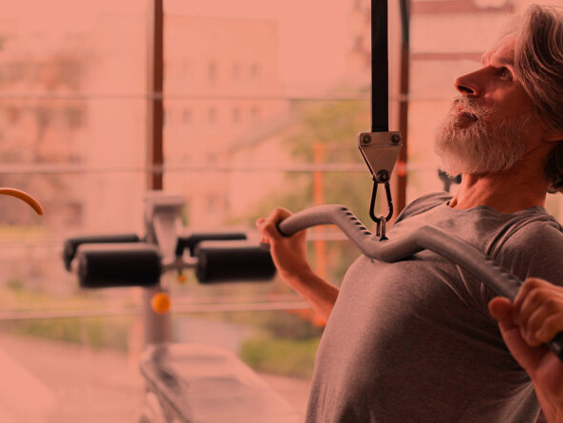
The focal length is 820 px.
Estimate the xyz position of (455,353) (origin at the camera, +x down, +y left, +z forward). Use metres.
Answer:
(0.17, -0.21, 1.01)

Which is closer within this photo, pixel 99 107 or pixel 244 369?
pixel 244 369

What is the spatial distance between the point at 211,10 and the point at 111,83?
3562mm

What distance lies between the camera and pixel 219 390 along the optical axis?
2064 millimetres

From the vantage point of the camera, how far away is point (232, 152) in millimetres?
6904

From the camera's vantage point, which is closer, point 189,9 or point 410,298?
point 410,298

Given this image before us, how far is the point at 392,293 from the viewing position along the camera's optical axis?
1061 millimetres

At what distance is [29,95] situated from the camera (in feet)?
9.57

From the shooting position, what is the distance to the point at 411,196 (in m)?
3.77

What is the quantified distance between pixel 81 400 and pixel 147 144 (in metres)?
4.26

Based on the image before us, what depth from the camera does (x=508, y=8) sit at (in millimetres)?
3657

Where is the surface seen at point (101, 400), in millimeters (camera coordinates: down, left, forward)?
(1483, 1415, 6497)

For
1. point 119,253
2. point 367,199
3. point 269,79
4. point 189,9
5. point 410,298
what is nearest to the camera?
point 410,298

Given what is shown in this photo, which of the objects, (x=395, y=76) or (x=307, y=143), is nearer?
(x=395, y=76)

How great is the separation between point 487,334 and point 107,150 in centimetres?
539

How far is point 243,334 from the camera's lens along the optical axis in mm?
7074

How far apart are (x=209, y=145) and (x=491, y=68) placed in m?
5.04

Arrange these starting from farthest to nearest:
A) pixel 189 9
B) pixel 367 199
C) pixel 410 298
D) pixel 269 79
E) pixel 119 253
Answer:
pixel 269 79, pixel 367 199, pixel 189 9, pixel 119 253, pixel 410 298

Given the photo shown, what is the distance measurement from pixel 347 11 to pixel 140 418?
3.72 meters

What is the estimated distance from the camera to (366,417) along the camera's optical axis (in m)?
1.04

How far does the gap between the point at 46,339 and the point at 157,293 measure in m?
4.86

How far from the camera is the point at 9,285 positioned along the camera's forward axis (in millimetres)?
7084

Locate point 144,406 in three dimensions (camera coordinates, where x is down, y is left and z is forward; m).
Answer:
(0.54, 0.38, 2.31)
